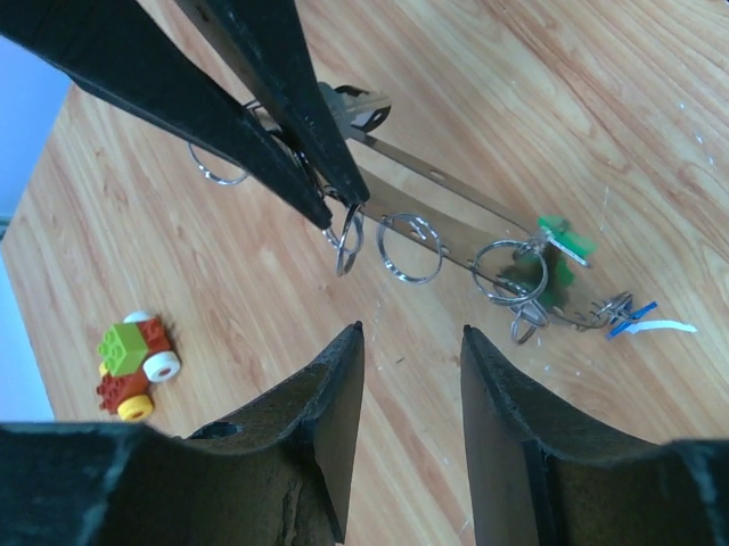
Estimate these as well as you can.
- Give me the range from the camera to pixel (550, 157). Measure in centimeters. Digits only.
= 24.4
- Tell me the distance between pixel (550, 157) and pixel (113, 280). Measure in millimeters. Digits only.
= 452
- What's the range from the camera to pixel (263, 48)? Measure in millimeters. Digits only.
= 100
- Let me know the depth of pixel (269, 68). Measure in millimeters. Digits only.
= 103
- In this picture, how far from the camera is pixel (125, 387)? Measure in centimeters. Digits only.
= 45.7
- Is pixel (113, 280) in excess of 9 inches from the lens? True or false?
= true
